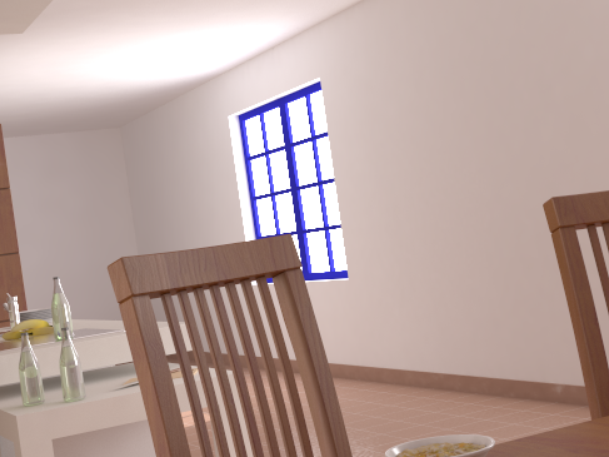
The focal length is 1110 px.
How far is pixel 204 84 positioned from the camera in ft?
31.8

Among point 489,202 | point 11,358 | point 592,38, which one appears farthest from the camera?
point 489,202

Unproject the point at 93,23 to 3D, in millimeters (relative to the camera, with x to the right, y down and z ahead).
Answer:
(-1270, -1232, 6652)

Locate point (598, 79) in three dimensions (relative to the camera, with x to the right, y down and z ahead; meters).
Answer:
(1.40, -0.71, 5.30)

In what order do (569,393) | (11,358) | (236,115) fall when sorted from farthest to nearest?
(236,115) > (569,393) > (11,358)

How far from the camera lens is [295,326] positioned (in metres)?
1.70

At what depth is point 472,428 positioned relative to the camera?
5.46m

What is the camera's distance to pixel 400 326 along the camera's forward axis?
23.7 ft

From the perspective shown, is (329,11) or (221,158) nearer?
(329,11)

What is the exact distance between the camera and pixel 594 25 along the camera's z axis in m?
5.28

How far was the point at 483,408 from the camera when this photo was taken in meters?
5.98

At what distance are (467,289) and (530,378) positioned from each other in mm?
696

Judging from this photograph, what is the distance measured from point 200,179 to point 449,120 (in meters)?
4.05

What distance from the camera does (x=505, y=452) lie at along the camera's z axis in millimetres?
1448

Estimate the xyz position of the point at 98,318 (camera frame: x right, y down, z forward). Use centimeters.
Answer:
(-220, 96, 1177)

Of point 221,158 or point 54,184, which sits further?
point 54,184

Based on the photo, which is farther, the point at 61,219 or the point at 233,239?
the point at 61,219

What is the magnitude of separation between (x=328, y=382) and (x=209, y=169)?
824 centimetres

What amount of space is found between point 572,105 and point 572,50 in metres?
0.27

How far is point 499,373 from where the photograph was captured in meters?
6.31

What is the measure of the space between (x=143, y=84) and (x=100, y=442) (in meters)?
5.77

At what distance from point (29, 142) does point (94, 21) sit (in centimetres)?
522

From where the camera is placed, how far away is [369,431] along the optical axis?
5.78 m
